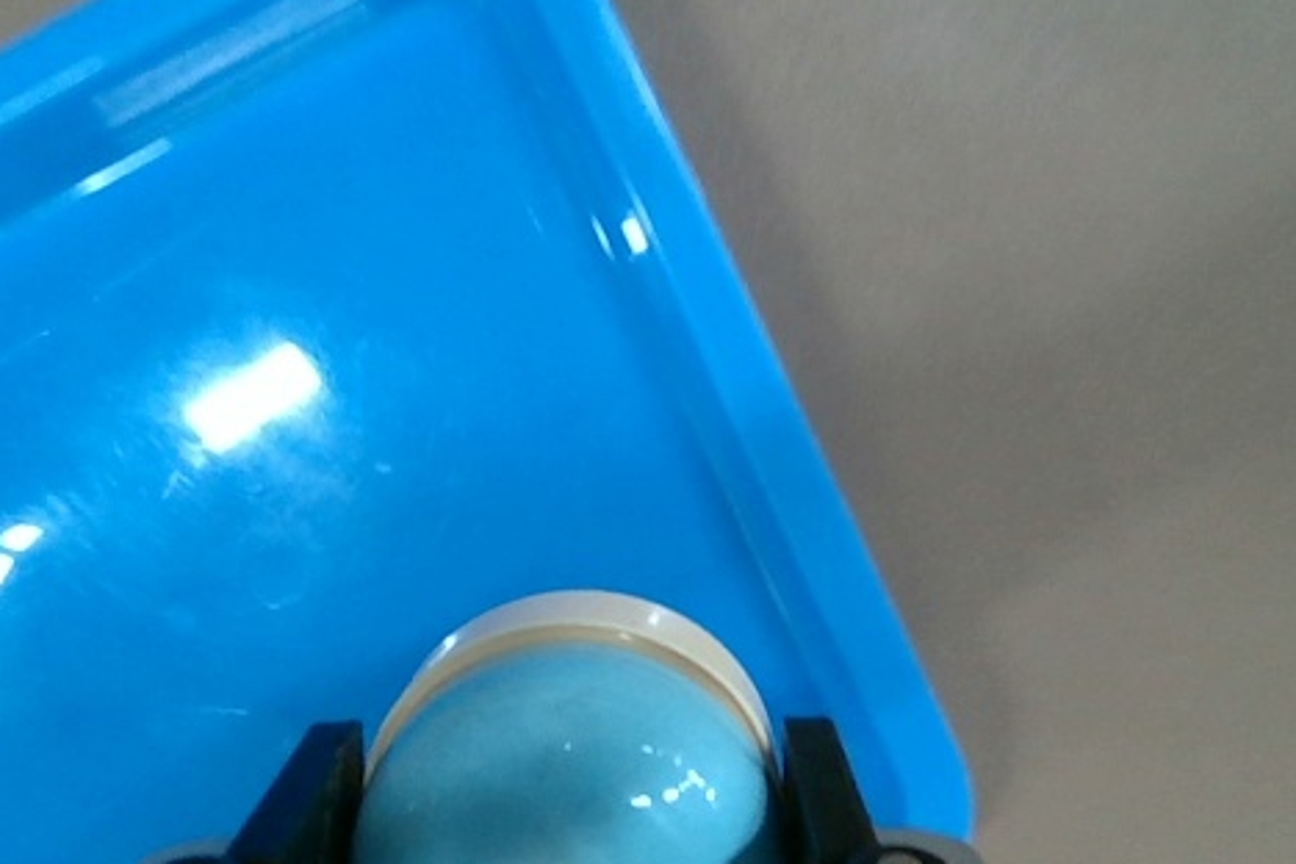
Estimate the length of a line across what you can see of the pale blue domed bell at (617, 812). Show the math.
Real size ≈ 5.4 cm
Edges: (361, 812), (776, 812)
Size in pixels = 776 − 361 = 415 px
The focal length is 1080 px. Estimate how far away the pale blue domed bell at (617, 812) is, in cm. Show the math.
Depth = focal length × real size / size in pixels = 1080 × 5.4 / 415 = 14.1 cm
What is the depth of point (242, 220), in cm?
26.0
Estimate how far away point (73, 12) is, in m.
0.225
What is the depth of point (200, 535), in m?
0.271
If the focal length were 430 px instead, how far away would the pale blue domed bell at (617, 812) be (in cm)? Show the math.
Depth = focal length × real size / size in pixels = 430 × 5.4 / 415 = 5.6 cm
